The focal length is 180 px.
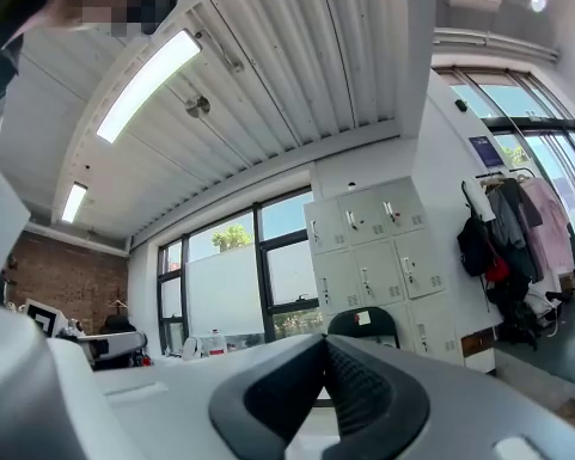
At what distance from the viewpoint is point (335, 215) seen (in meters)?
1.330

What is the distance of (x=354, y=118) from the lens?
6.049ft

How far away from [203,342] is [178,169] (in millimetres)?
2424

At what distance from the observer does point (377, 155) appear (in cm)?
183.7

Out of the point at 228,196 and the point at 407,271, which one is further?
the point at 228,196

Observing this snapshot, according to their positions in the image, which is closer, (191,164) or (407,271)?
(407,271)

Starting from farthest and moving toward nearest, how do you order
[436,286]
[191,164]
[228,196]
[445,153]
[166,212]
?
[166,212]
[228,196]
[191,164]
[445,153]
[436,286]

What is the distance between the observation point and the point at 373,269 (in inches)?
42.56

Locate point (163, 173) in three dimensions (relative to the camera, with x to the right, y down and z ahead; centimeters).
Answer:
(-171.5, -77.8, 230.5)

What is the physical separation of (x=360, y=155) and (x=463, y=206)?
1250mm

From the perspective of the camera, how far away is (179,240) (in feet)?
11.208

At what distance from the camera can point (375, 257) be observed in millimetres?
1100

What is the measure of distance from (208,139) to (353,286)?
2141 mm

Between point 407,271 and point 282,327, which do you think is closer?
point 407,271

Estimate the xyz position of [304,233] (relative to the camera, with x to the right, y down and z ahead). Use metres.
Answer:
(0.202, 0.042, 2.200)

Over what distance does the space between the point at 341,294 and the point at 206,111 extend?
1685mm

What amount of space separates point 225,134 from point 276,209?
116.7cm

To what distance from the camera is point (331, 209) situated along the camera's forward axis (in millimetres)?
1360

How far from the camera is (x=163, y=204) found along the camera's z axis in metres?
2.929

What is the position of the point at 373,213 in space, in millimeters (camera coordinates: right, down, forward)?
(615, -131, 1206)

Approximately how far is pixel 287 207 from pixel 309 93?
1418mm

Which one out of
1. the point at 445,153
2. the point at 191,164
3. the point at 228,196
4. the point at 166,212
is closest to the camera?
the point at 445,153

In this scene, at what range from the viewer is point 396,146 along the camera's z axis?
1767mm
